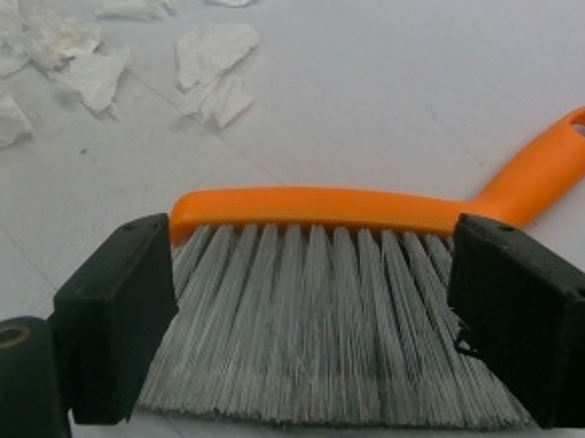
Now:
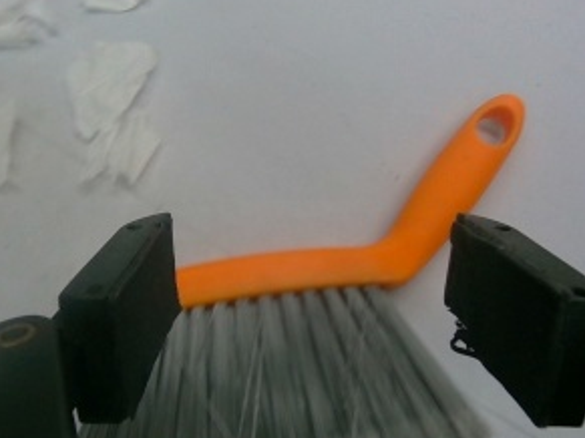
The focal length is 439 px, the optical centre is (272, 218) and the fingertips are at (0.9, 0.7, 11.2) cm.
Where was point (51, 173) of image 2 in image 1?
[147, 110]
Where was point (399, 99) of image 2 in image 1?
[488, 98]
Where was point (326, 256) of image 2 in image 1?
[389, 200]
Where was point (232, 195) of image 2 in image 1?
[313, 153]
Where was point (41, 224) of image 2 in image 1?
[129, 148]
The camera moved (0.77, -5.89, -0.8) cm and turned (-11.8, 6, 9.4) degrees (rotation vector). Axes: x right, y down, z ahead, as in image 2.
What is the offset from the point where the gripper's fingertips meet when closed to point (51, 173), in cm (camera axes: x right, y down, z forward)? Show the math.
In image 1: (147, 110)
Lens distortion: small
Without the rotation = (147, 110) rotated by (11.8, -6, -9.4) degrees = (58, 30)
Disparity in y = 30 - 173 = -143 px
Pixels from centre = 30 - 218 = -188 px
Depth = (focal length · move down - pixels from centre · move ahead) / disparity = (439 · (-5.89) - (-188) · (-0.8)) / (-143) = (-2585.71 - 150.4) / (-143) = -2736.11 / (-143) = 19.1 cm
Right of the camera = (x - centre x) · depth / focal length = (51 - 272) · 19.1 / 439 = -9.6 cm
Down from the camera = (y - centre y) · depth / focal length = (173 - 218) · 19.1 / 439 = -2.0 cm
Offset = (right, down, depth) - fingertips = (-9.6, -2.0, 19.1) - (0.9, 0.7, 11.2) = (-10.5, -2.7, 7.9) cm
If I closed now, would that point be between the fingertips? no
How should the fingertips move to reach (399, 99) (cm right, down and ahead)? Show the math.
In image 1: (488, 98)
Lens distortion: small
Without the rotation = (488, 98) rotated by (11.8, -6, -9.4) degrees = (419, -31)
Disparity in y = -31 - 99 = -130 px
Pixels from centre = -31 - 218 = -249 px
Depth = (focal length · move down - pixels from centre · move ahead) / disparity = (439 · (-5.89) - (-249) · (-0.8)) / (-130) = (-2585.71 - 199.2) / (-130) = -2784.91 / (-130) = 21.4 cm
Right of the camera = (x - centre x) · depth / focal length = (399 - 272) · 21.4 / 439 = 6.2 cm
Down from the camera = (y - centre y) · depth / focal length = (99 - 218) · 21.4 / 439 = -5.8 cm
Offset = (right, down, depth) - fingertips = (6.2, -5.8, 21.4) - (0.9, 0.7, 11.2) = (5.3, -6.5, 10.2) cm
If I closed now, would that point be between the fingertips? no
